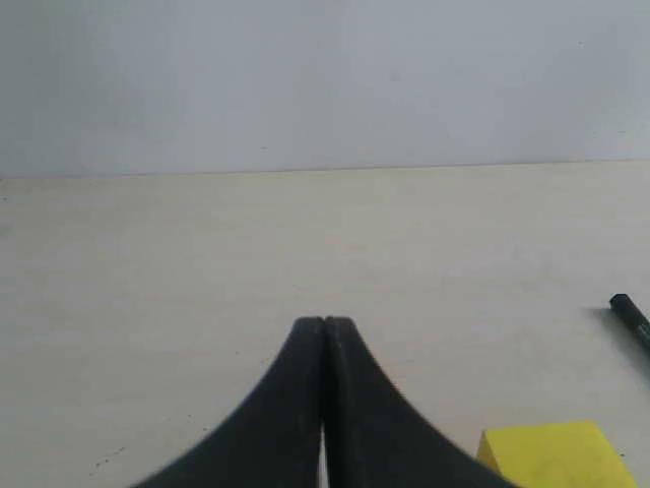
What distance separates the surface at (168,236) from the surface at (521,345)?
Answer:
36 centimetres
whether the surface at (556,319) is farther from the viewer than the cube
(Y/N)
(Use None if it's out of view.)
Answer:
Y
